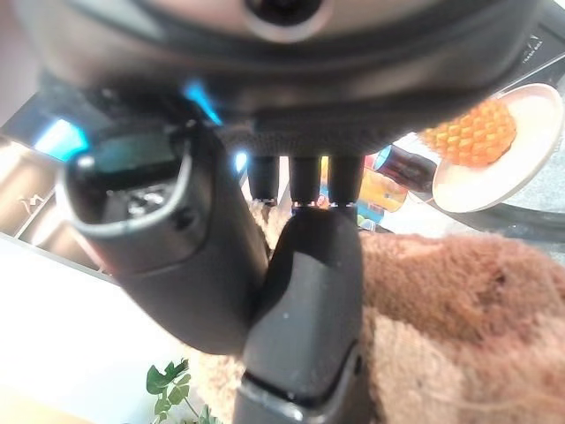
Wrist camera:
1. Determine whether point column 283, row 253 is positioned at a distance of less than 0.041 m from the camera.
no
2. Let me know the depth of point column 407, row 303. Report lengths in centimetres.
7.8 cm
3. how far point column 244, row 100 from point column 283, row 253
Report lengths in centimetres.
3.5 cm
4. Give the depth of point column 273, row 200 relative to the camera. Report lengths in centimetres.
14.7 cm
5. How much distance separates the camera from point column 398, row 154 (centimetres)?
46.6 cm
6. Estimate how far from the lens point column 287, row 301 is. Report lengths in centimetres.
5.9 cm
